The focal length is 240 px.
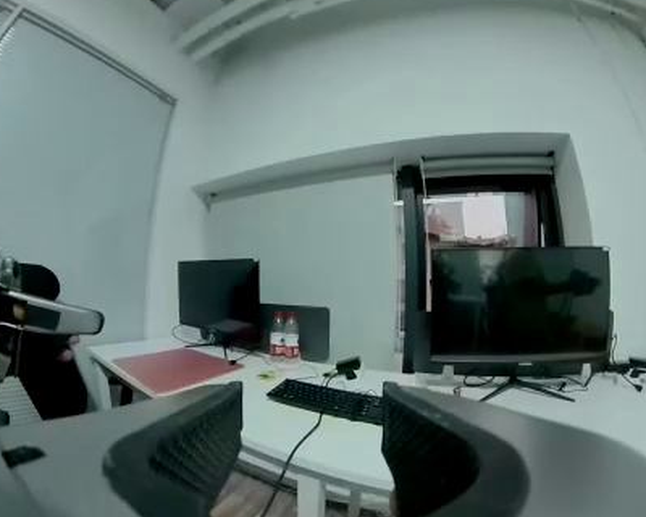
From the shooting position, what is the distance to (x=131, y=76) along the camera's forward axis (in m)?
1.04

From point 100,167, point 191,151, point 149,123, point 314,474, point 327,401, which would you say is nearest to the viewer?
point 314,474

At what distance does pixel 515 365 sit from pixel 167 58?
2.52 metres

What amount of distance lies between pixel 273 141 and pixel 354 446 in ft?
4.68

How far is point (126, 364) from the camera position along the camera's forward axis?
29.42 inches

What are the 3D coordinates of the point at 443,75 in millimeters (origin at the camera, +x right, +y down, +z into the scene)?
(613, -923, 1003)

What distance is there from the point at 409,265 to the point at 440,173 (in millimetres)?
498

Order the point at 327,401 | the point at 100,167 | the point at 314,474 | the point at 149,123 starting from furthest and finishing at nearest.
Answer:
the point at 149,123 > the point at 100,167 > the point at 327,401 > the point at 314,474

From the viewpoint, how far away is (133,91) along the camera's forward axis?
42.59 inches

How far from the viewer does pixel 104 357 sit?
760 millimetres

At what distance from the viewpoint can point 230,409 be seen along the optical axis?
3.75 inches

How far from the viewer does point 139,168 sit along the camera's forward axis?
118.2 centimetres

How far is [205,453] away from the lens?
7.4 cm

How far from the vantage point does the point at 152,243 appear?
1.25 m

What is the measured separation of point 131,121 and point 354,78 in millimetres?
1322

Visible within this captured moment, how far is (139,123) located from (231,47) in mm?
1232

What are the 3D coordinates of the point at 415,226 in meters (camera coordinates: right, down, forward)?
(0.471, -0.160, 1.196)

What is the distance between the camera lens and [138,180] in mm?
1178

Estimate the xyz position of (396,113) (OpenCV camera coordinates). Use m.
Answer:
(0.360, -0.700, 1.068)

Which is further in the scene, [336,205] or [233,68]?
[233,68]

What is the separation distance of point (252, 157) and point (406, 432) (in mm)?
1500

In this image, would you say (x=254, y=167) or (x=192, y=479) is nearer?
(x=192, y=479)

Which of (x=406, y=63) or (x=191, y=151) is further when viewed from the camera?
(x=191, y=151)
